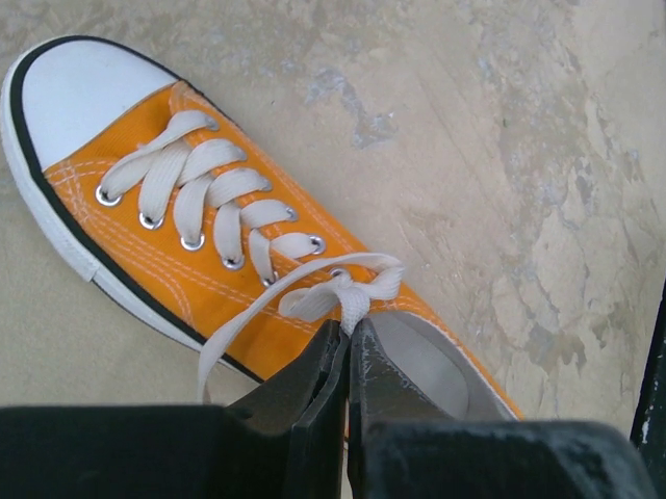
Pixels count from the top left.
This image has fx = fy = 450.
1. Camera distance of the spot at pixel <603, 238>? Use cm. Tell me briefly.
Roughly 30.4 centimeters from the viewpoint.
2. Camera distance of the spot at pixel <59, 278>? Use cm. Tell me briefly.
Roughly 19.6 centimeters from the viewpoint.
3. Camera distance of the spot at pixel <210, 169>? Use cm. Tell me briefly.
Roughly 17.5 centimeters from the viewpoint.
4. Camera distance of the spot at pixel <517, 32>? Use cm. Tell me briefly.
Roughly 33.1 centimeters from the viewpoint.
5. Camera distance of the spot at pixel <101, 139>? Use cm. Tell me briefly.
Roughly 17.3 centimeters from the viewpoint.
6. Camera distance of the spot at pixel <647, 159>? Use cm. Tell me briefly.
Roughly 34.4 centimeters from the viewpoint.
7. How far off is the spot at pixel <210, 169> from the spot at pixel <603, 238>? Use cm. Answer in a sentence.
The distance is about 27.3 centimeters.
